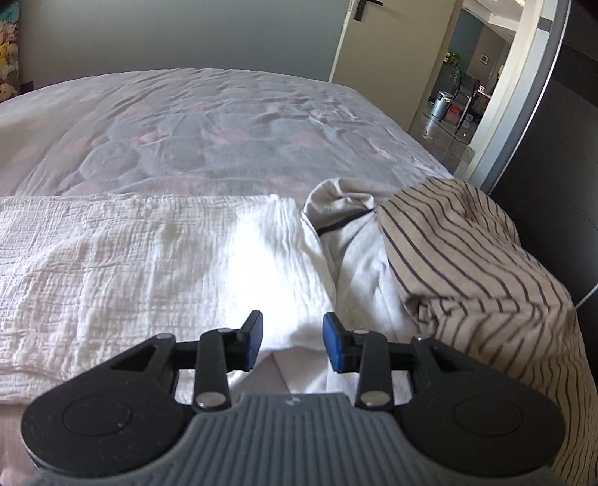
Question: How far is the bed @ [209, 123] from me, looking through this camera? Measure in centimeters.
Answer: 49.2cm

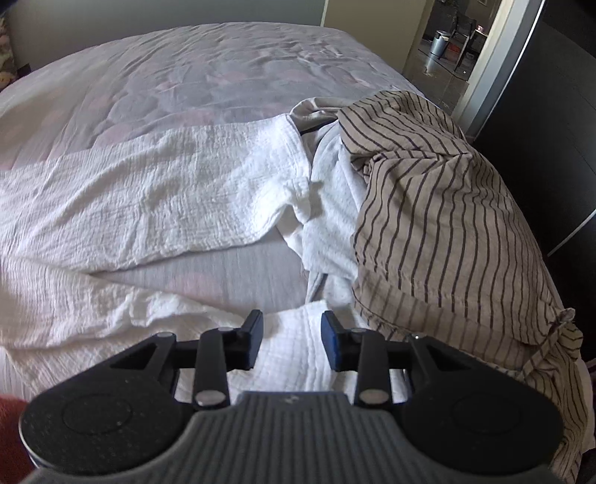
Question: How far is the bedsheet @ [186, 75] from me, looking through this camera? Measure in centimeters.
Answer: 51.7cm

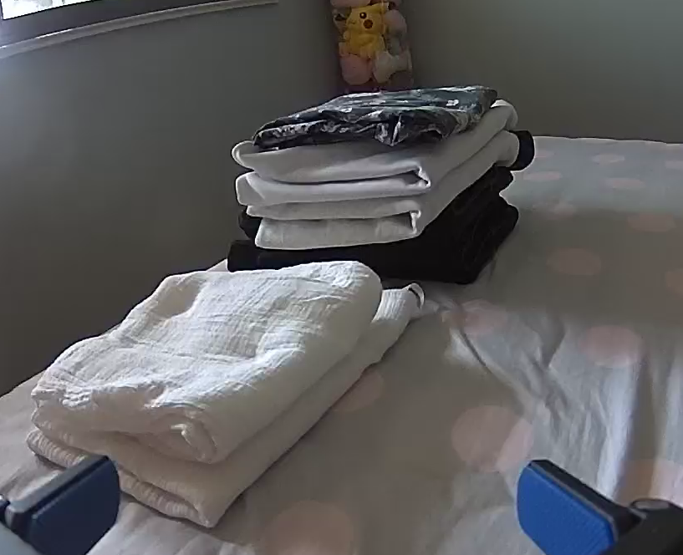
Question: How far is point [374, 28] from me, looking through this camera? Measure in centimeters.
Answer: 206.4cm

